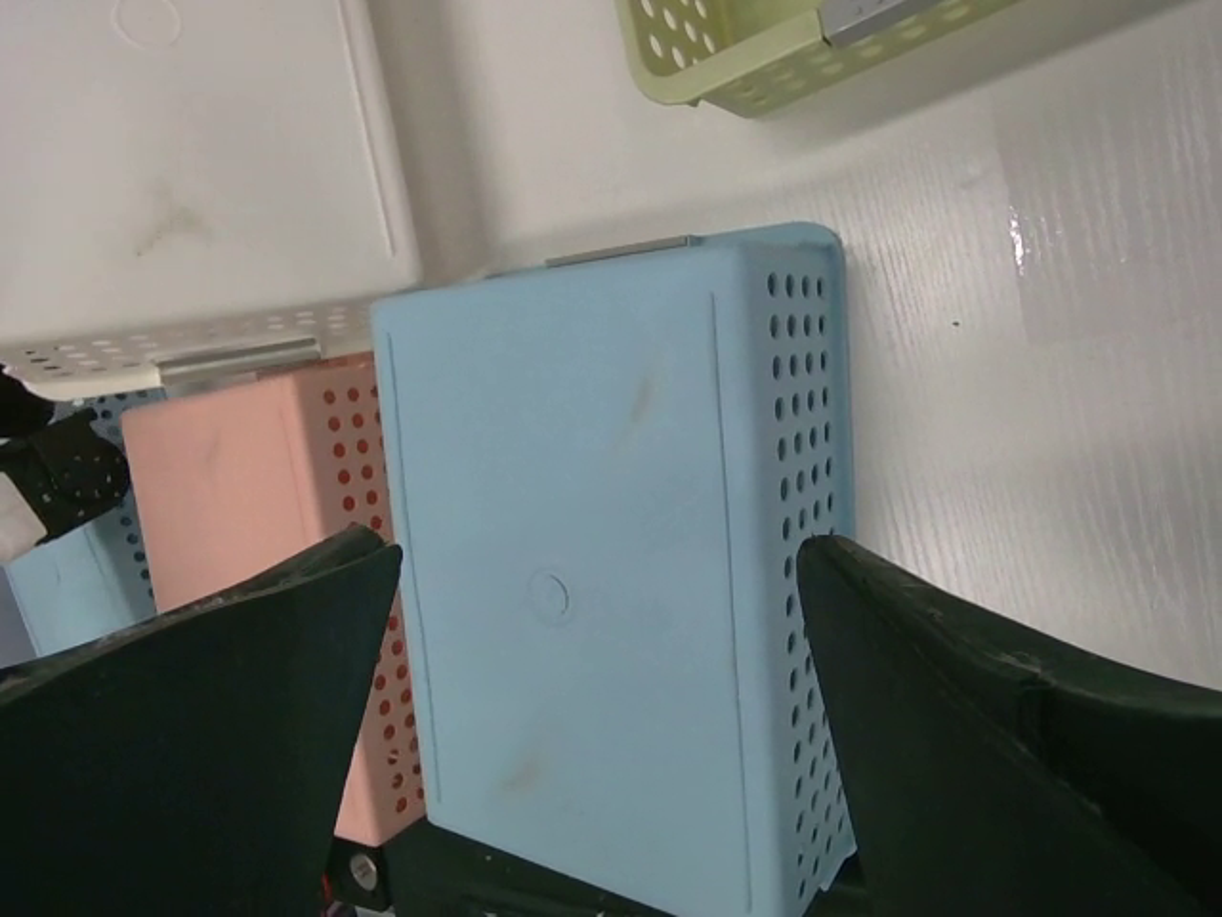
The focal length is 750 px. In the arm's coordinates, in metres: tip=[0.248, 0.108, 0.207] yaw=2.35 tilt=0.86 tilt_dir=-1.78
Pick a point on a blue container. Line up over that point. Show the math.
Blue container: at (592, 595)
Spot straight below the gripper: (857, 424)
Error right in the image ≈ -0.079 m
Error up in the image ≈ -0.066 m
Image right, in the arm's axes = (cos(yaw), sin(yaw)) = (cos(2.35), sin(2.35)) = (-0.703, 0.711)
Image up, in the arm's axes = (-sin(yaw), cos(yaw)) = (-0.711, -0.703)
Move = error right × image right + error up × image up = -0.079 × (-0.703, 0.711) + (-0.066) × (-0.711, -0.703) = (0.102, -0.010) m
New position = tip + move = (0.248, 0.108) + (0.102, -0.010) = (0.350, 0.098) m
Distance to move = √(0.102² + (-0.010)²) = 0.102 m
Lined up before the move (within 0.02 m)? 0.102 ≥ 0.02, so no
